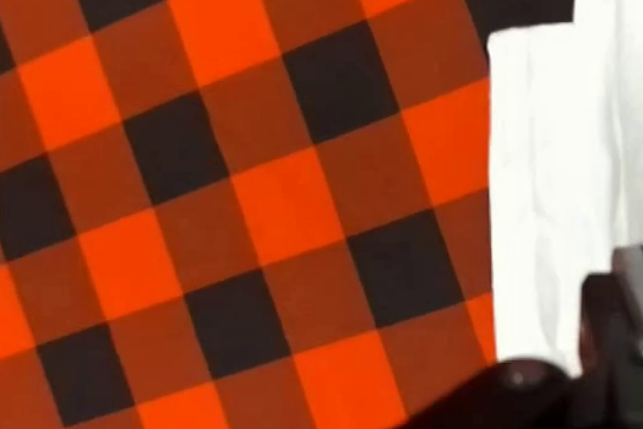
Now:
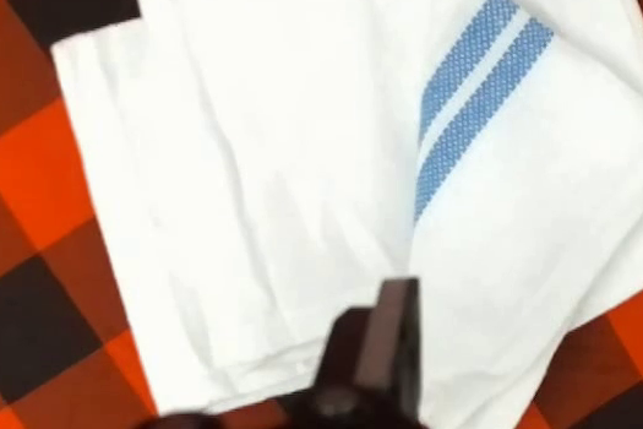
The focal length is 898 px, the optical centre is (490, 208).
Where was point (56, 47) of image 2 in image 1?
[494, 36]
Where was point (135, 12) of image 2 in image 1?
[568, 18]
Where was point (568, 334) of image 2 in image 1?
out of view
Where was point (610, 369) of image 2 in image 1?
out of view
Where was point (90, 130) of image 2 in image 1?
[500, 113]
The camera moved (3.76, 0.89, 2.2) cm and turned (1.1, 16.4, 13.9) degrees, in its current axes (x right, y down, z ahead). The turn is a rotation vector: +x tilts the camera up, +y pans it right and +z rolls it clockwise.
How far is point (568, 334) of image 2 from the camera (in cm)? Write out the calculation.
Same point in image 1: out of view, so can't triangulate
Estimated depth ~ 34.3 cm
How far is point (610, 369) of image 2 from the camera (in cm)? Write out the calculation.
Same point in image 1: out of view, so can't triangulate
Estimated depth ~ 34.6 cm
